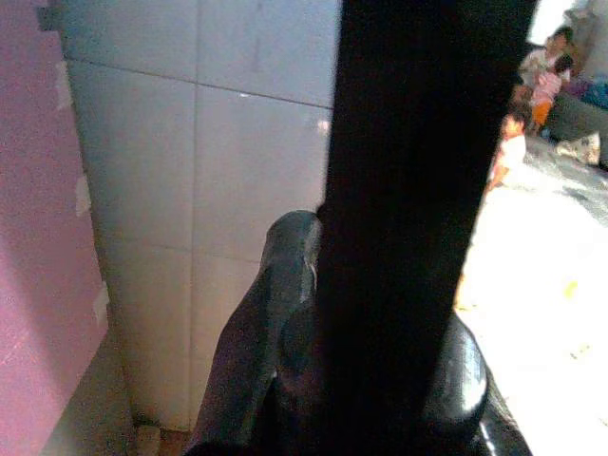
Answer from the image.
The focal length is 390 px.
- In terms of distance to the camera, which is greater: pixel (38, 103) or pixel (339, 72)? Tell me briefly.
- Pixel (38, 103), by depth.
- From the camera, how far is pixel (105, 105)? Give it in m. Tell me briefly.
- Around 0.434 m.
- Seen from the camera, which is farther off, pixel (176, 363) or pixel (30, 32)? Tell me briefly.
- Pixel (176, 363), I'd say.
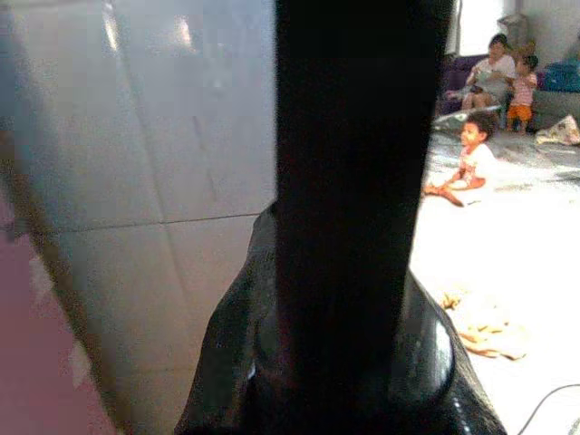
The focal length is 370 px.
- From the camera, how far is pixel (217, 121)? Give it in m. Tell me briefly.
- Around 0.395 m.
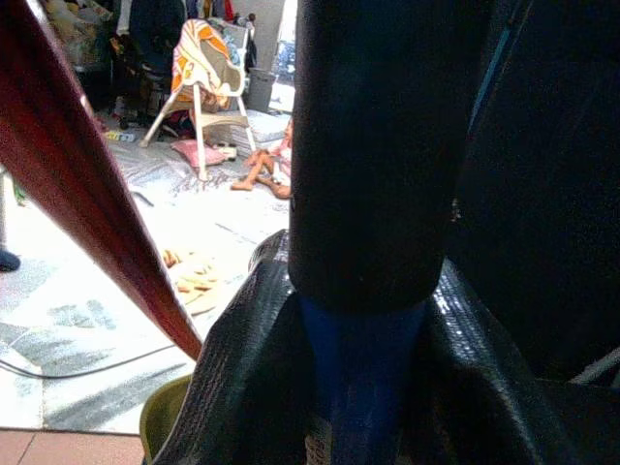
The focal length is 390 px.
- From the camera, how far is pixel (294, 281)? Give it in m. Tell me briefly.
- Around 0.063 m.
